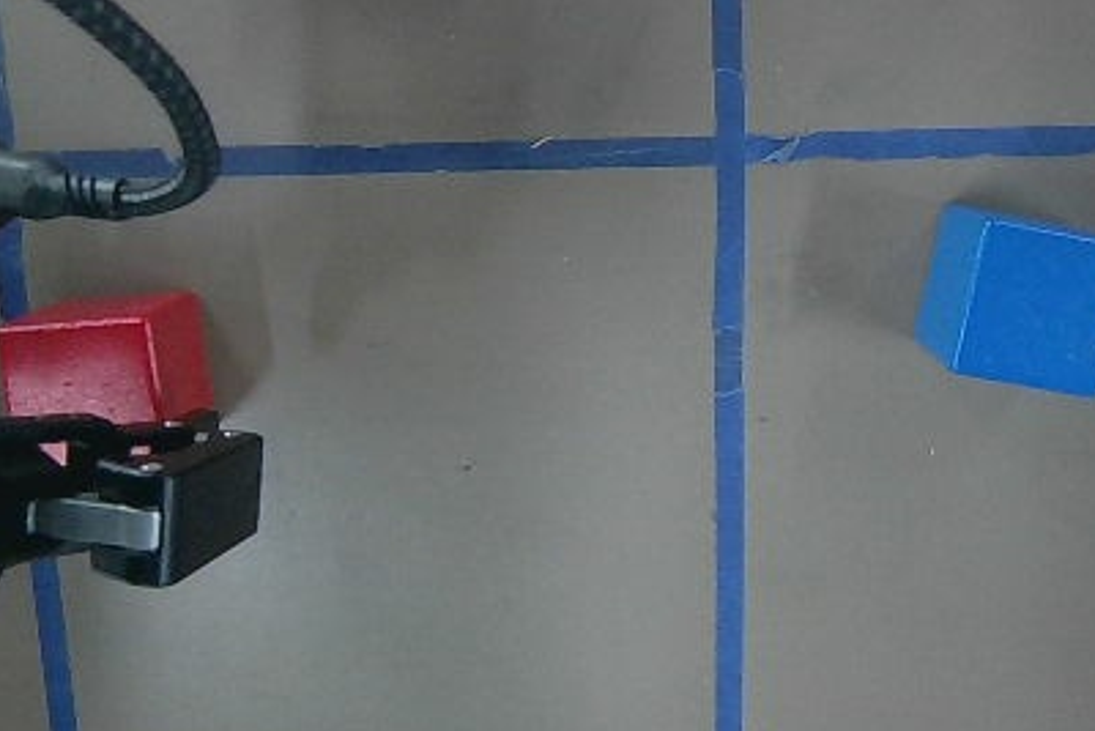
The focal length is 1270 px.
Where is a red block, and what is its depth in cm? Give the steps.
Pixel: (124, 360)
Opposite edges: (0, 370), (207, 352)
Span in the image = √((207 − 0)² + (370 − 352)²) = 208 px
Real span ≈ 6.5 cm
Depth = focal length × real span ÷ span in the image = 1270 × 6.5 ÷ 208 = 39.7 cm
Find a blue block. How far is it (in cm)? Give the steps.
Pixel: (1025, 297)
Opposite edges: (1007, 382), (1043, 224)
Span in the image = √((1043 − 1007)² + (382 − 224)²) = 162 px
Real span ≈ 5.0 cm
Depth = focal length × real span ÷ span in the image = 1270 × 5.0 ÷ 162 = 39.2 cm
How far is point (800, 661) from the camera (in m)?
0.47
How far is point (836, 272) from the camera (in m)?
0.44
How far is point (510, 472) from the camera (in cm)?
45.0
